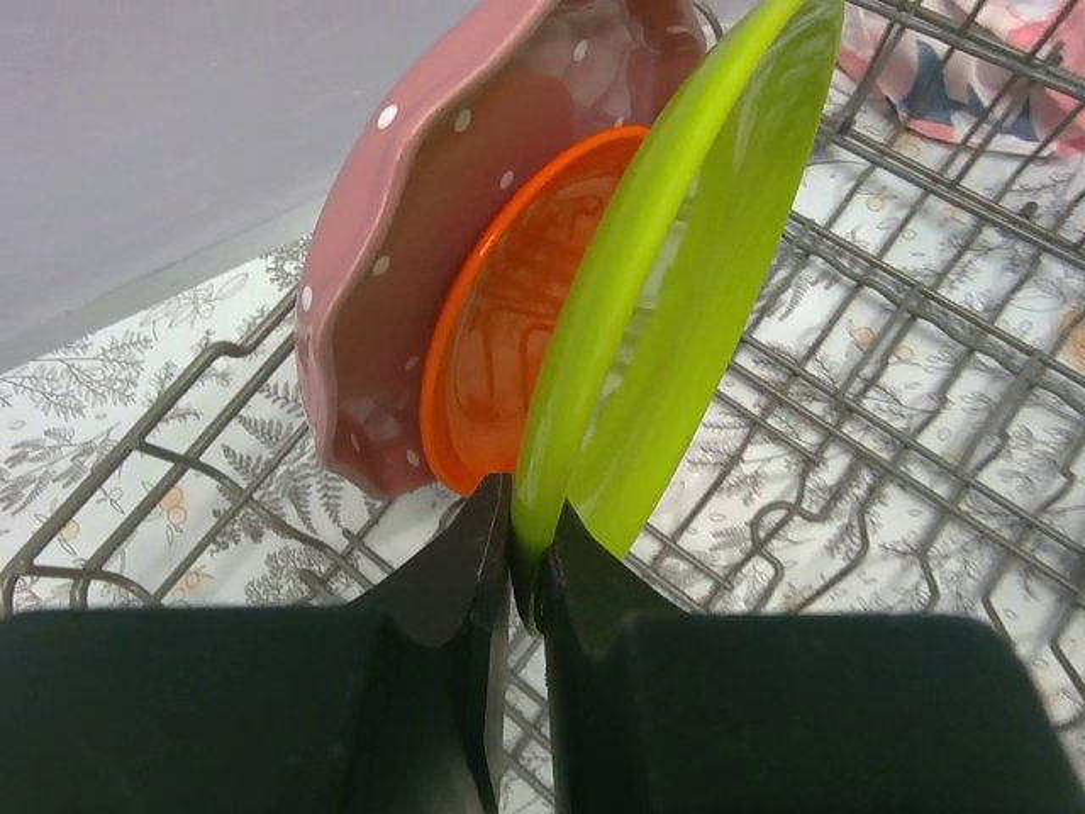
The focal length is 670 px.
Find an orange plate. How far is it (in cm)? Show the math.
Position in the image: (509, 338)
Endpoints: (442, 482), (573, 145)
Size in pixels = sqrt((573 - 442)^2 + (482 - 145)^2) = 362 px
Physical size: about 11.6 cm
Depth = focal length * physical size / size in pixels = 670 * 11.6 / 362 = 21.5 cm
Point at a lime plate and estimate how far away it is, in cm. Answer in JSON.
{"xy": [678, 289], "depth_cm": 18.4}
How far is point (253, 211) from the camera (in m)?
0.369
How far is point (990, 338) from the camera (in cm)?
30.7
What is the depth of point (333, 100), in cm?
33.4
